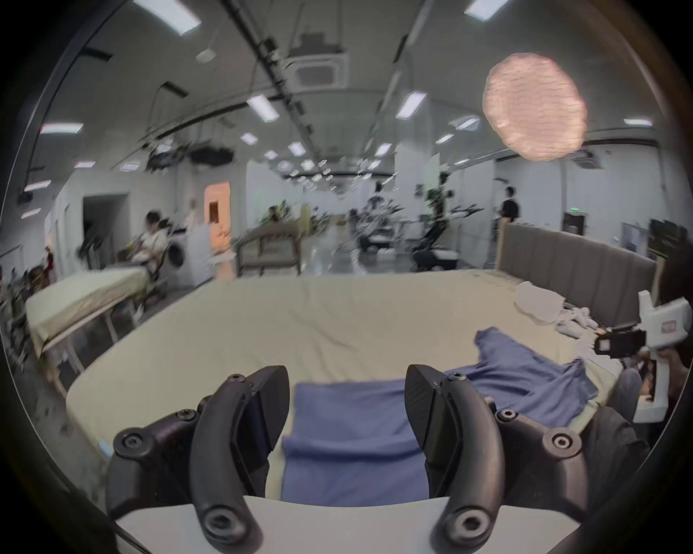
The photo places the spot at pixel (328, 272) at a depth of 3.22 metres.
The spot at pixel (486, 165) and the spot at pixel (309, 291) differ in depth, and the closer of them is the spot at pixel (309, 291).
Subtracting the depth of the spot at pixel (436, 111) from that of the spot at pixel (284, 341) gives -4.79 metres.
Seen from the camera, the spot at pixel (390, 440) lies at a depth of 0.26 metres.
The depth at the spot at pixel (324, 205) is 7.74 metres.
